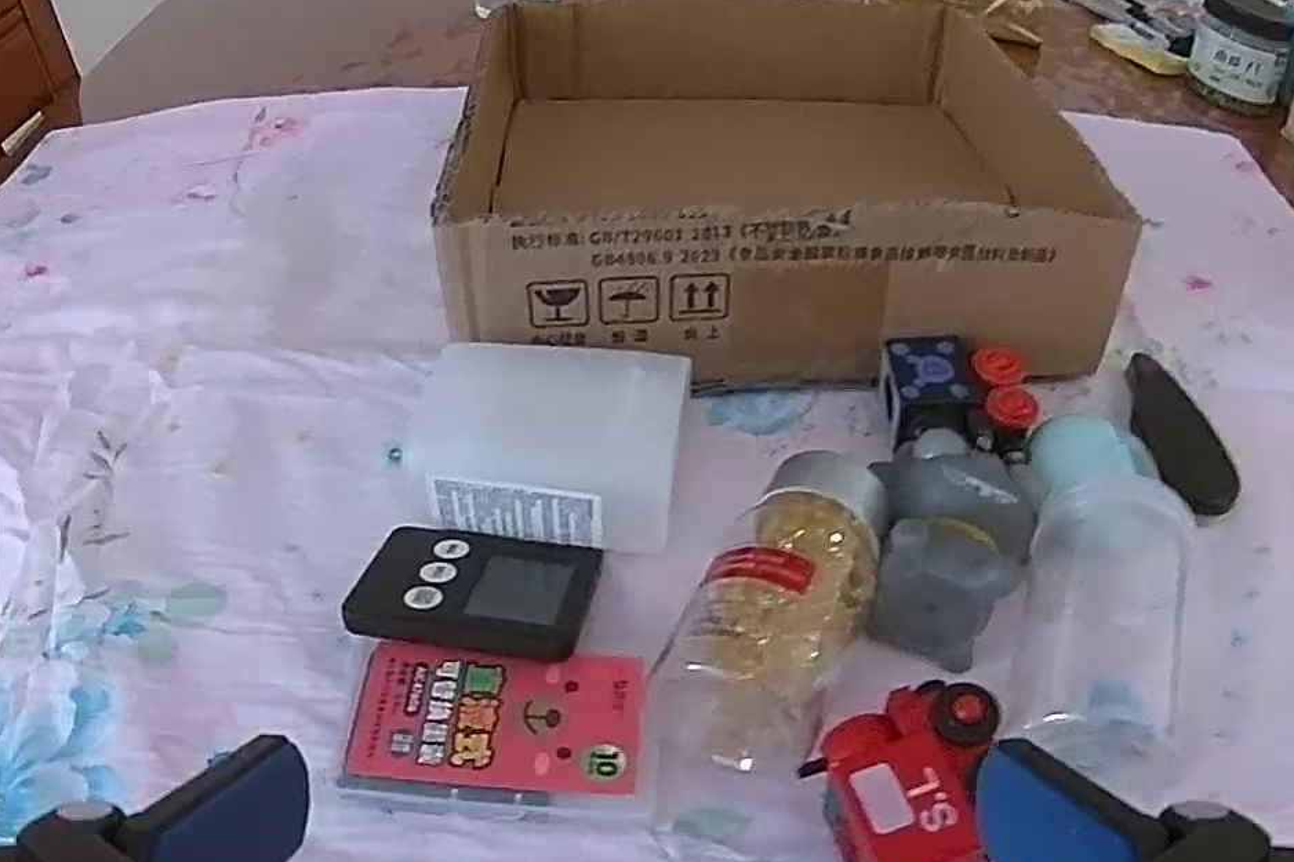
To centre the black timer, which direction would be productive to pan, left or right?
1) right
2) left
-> 2)
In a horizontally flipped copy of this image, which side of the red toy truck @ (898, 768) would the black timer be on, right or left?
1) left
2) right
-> 2)
